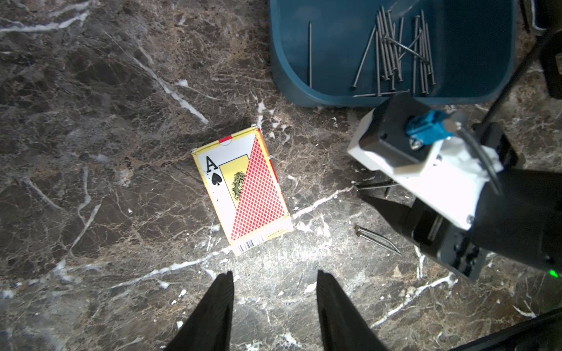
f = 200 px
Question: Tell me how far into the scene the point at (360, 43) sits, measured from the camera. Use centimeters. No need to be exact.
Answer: Roughly 23 cm.

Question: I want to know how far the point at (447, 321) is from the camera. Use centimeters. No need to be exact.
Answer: Roughly 28 cm.

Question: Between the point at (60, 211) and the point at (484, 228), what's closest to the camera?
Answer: The point at (484, 228).

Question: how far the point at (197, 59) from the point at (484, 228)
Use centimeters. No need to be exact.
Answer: Roughly 26 cm.

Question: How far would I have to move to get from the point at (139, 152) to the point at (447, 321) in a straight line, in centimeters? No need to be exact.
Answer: Roughly 44 cm.

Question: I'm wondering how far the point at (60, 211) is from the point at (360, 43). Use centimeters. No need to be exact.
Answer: Roughly 34 cm.

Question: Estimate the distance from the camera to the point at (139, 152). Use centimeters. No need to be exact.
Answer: Roughly 19 cm.

